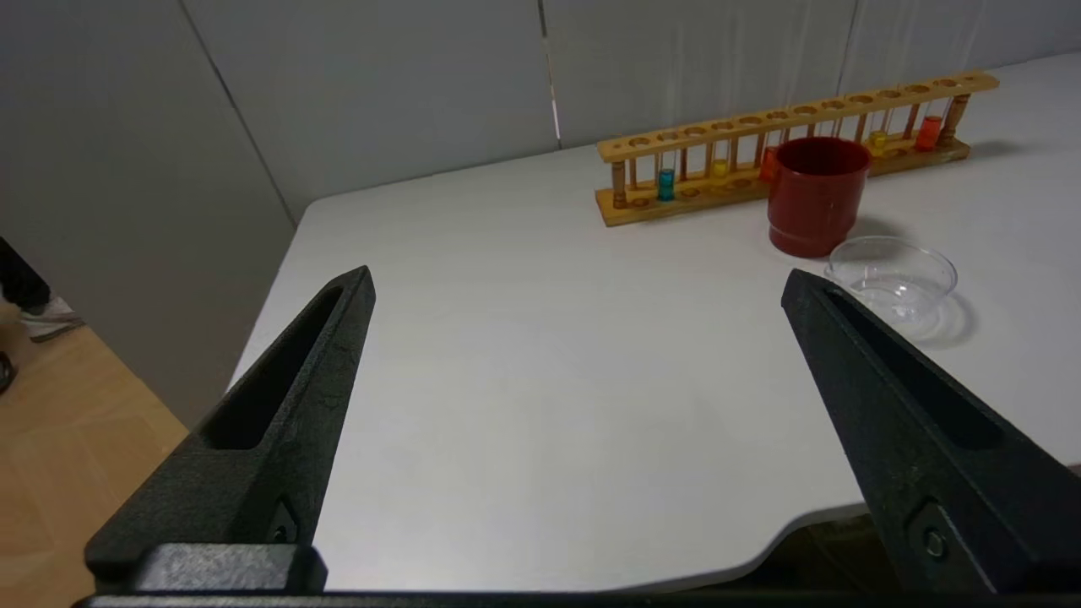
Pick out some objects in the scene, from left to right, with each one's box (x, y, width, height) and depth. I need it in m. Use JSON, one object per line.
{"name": "shoe", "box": [20, 297, 64, 46], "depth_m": 1.940}
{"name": "wooden test tube rack", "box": [595, 71, 404, 155], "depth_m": 0.615}
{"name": "glass test tube", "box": [657, 151, 20, 51], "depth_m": 0.589}
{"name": "glass test tube", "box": [758, 131, 24, 51], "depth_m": 0.595}
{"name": "red cup", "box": [768, 137, 104, 121], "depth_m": 0.461}
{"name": "clear glass bowl", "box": [824, 236, 134, 89], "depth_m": 0.460}
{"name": "glass test tube", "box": [915, 100, 30, 51], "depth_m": 0.579}

